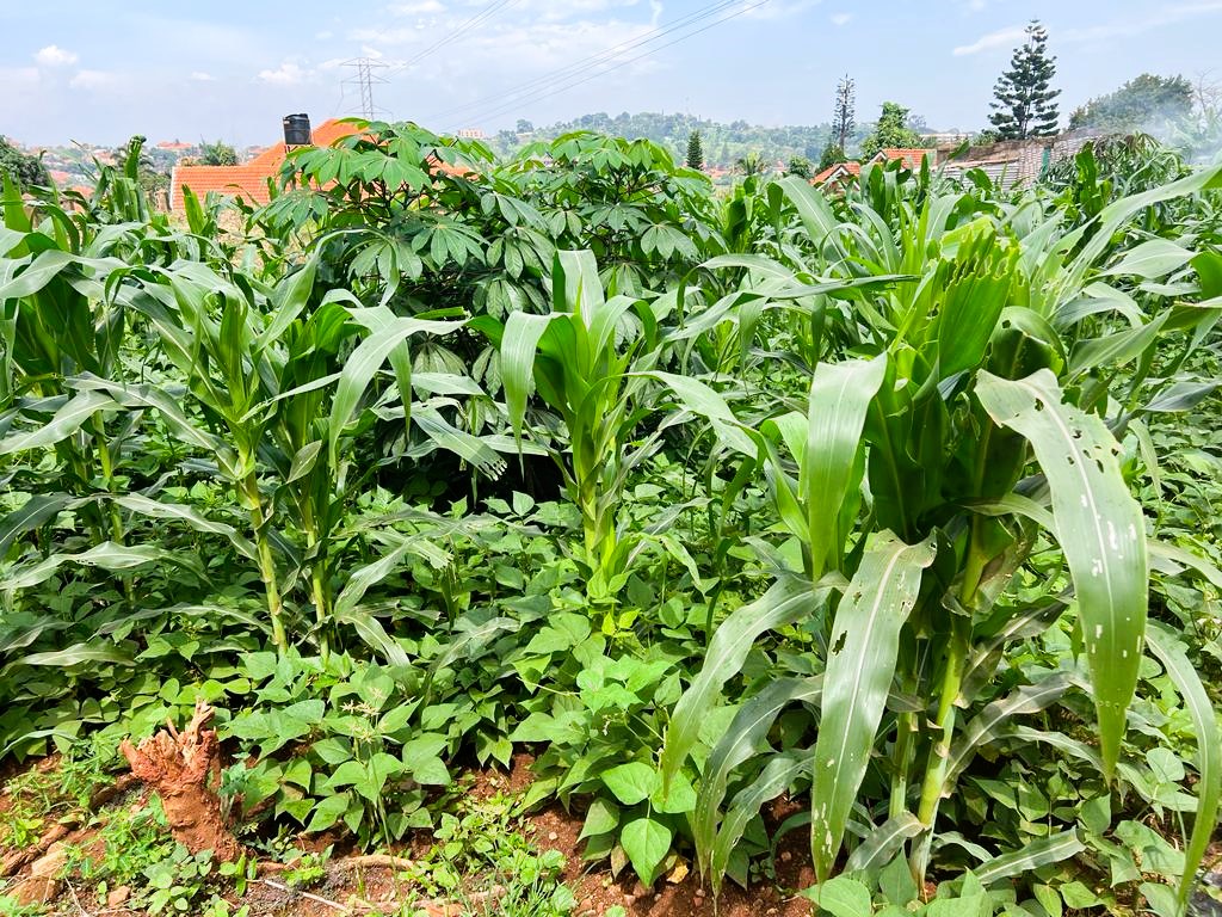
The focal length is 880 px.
In this photo, of the tree stump at [186, 782] and the corn leaf at [1086, 535], the more distant one is the tree stump.
Measured from the camera, point [405, 162] is 1.55 m away.
Point [483, 642] lies at roughly 1.35 m from the camera.
Along the camera's viewing axis, point [884, 453] is 1.17 m out.
The picture puts point [914, 435] at a depth of 1.17 m.
